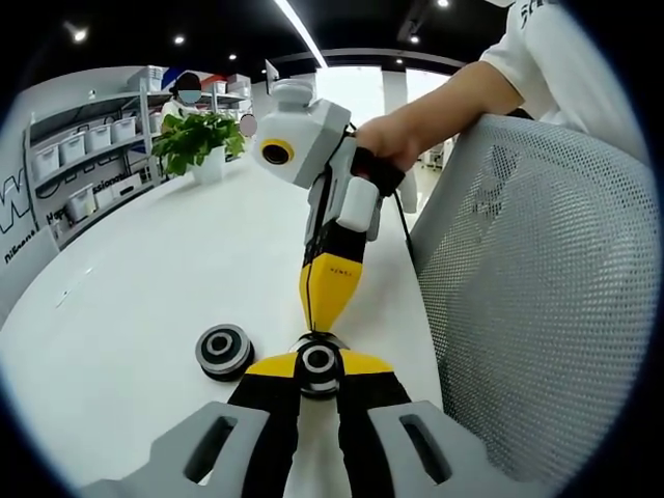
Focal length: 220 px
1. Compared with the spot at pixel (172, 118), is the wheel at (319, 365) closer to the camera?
Yes
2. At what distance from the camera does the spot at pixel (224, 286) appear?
About 21.1 cm
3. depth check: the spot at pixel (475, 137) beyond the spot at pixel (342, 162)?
Yes
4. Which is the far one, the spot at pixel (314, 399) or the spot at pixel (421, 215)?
The spot at pixel (421, 215)
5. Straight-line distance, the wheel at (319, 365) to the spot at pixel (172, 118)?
About 91.4 cm
